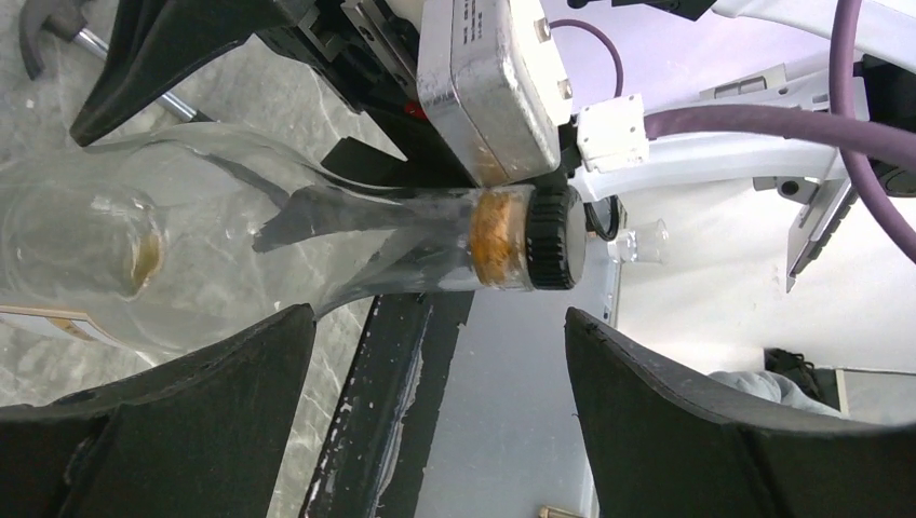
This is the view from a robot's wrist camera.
Input: False or true: from the camera, it is false that the wine bottle at column 358, row 231 is left of the black cap at column 553, row 239?
Output: false
Input: Measured horizontally, which is nearer the right border of the photo: the black cap at column 553, row 239 or the wine bottle at column 358, row 231?
Output: the black cap
